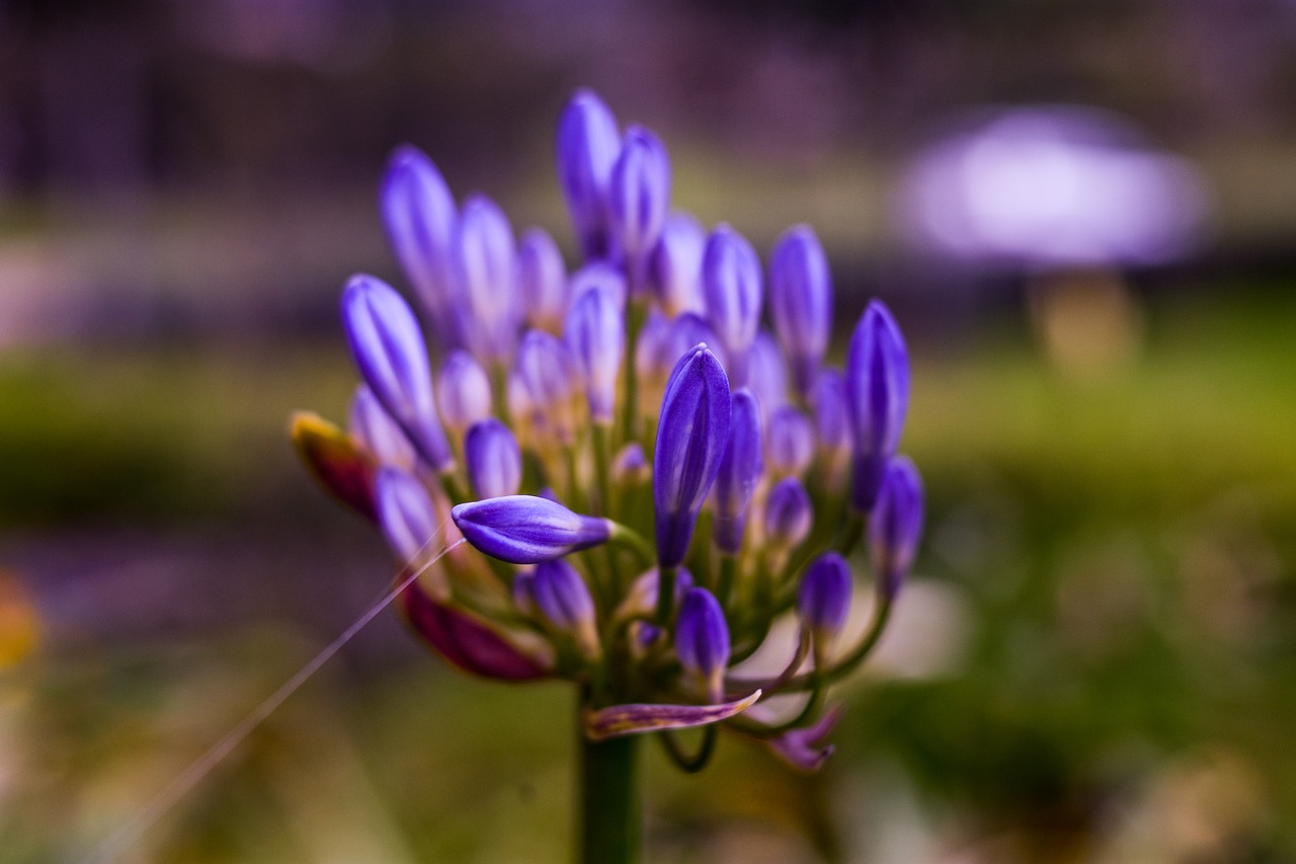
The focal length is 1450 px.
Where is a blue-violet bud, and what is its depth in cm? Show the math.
Location: (689, 449)
Opposite edges: (667, 566), (704, 345)
Apparent span = √((704 - 667)² + (566 - 345)²) = 224 px
Real span ≈ 2.7 cm
Depth = focal length × real span / apparent span = 1450 × 2.7 / 224 = 17.5 cm
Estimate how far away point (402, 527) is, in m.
0.199
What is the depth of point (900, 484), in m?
0.208
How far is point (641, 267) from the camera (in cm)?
21.9
